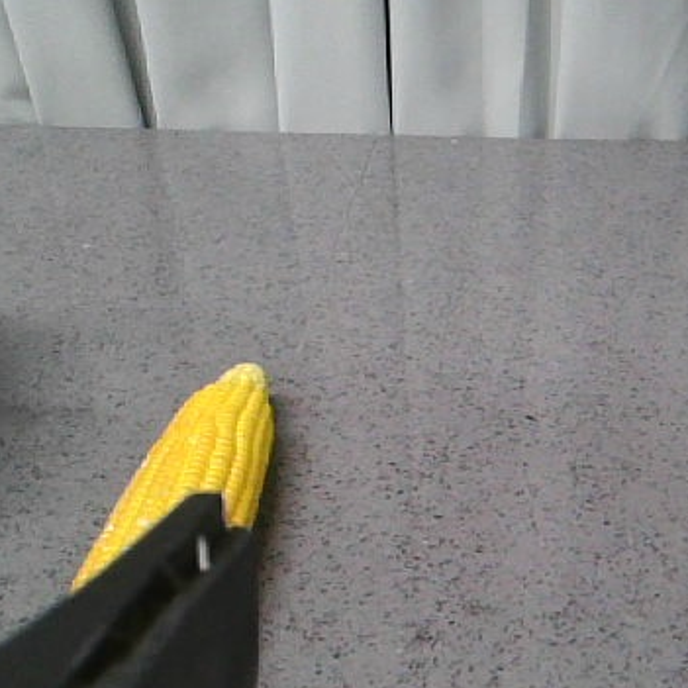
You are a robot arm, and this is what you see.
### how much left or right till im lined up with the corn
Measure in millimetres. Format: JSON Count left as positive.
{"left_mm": 107}

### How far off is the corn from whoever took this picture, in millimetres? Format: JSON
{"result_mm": 376}

